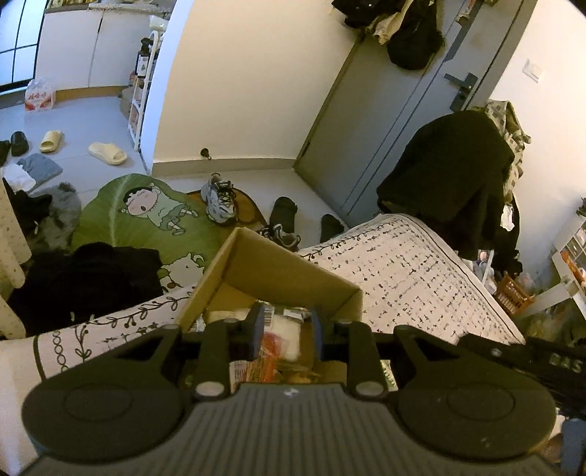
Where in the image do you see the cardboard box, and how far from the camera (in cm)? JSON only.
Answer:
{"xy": [289, 273], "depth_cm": 29.4}

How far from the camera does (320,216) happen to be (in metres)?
1.411

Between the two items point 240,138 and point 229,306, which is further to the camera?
point 240,138

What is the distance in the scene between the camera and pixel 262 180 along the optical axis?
1.433 meters

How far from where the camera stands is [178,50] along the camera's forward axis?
76.0 cm

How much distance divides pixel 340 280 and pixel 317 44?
1.281m

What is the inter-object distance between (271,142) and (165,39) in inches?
31.56

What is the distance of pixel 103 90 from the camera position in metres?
1.459

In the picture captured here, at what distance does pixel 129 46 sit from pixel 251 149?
1.367m

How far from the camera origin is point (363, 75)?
1.207 m

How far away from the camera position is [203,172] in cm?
125.5

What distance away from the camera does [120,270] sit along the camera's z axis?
2.119 feet

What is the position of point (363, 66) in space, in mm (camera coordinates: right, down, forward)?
(383, -942, 1191)

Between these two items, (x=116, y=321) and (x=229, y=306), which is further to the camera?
(x=229, y=306)

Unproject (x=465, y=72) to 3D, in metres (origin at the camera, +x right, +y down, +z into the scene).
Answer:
(0.759, -0.746, 0.826)

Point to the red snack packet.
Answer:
[269,346]

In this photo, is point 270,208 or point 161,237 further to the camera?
point 270,208

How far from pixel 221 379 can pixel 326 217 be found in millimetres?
1365

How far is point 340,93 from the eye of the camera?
4.391 feet
